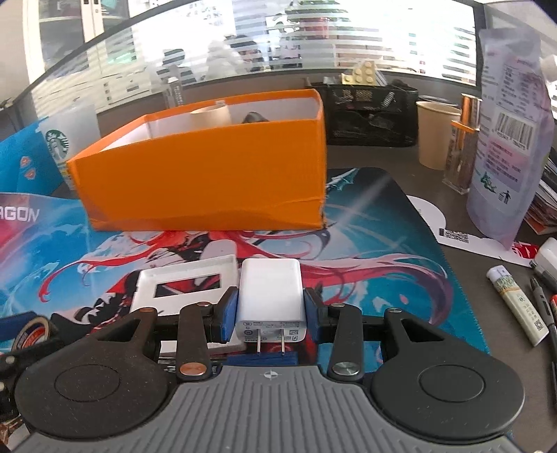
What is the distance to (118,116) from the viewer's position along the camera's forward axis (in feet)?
1.81

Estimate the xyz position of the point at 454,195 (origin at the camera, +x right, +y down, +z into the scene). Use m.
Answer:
(0.233, -0.045, 0.263)

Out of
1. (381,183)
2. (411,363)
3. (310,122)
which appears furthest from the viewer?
(381,183)

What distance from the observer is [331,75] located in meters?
0.44

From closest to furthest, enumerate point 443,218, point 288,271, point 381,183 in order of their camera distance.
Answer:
point 288,271
point 443,218
point 381,183

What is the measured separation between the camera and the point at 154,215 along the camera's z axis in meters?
0.25

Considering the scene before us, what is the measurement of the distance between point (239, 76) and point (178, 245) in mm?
405

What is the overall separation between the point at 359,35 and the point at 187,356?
56.1 centimetres

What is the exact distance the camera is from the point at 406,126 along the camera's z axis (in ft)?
1.25

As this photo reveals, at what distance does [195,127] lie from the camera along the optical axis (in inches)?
13.07

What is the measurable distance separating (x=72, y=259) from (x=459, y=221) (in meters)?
0.45

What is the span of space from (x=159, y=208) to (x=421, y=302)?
0.813ft

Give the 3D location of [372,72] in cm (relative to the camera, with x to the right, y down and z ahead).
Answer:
(20.1, -30.8, 40.7)

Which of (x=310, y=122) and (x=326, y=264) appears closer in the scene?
(x=310, y=122)

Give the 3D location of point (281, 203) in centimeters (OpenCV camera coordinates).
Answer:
(1.1, -2.4, 22.4)

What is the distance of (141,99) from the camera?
1.704 ft

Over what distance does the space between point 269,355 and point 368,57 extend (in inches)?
21.03

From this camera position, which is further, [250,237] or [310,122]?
[250,237]

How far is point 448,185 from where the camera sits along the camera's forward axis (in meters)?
0.28

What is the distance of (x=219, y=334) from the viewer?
0.295 ft

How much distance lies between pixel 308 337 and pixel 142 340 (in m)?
0.10

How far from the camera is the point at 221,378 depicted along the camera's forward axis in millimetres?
53
